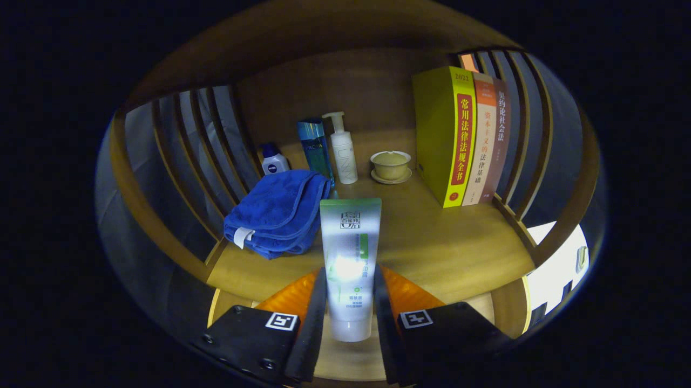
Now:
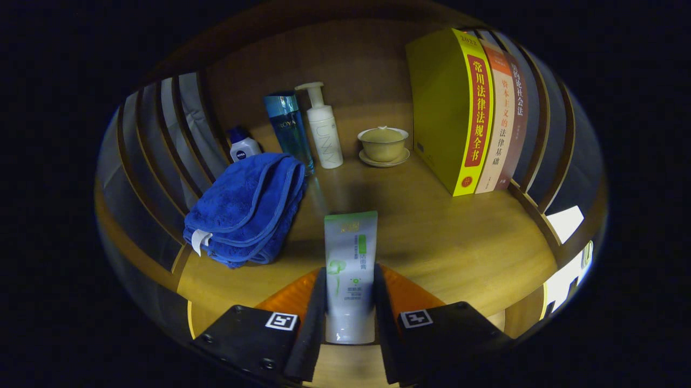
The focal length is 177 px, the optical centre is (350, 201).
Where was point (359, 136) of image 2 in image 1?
[372, 158]
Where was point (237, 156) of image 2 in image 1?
[268, 168]
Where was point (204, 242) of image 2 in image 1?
[247, 237]
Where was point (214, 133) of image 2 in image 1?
[246, 146]
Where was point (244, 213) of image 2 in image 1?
[286, 215]
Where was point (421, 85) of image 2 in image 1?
[423, 117]
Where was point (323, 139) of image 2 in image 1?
[342, 160]
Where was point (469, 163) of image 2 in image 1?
[454, 182]
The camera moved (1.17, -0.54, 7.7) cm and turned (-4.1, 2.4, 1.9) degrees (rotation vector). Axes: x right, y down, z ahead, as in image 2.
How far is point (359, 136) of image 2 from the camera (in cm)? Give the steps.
In image 1: (372, 158)
Lens distortion: too large to triangulate
Estimated depth ≈ 29.2 cm
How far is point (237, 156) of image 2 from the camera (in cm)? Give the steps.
In image 1: (268, 168)
Lens distortion: too large to triangulate
Estimated depth ≈ 28.5 cm
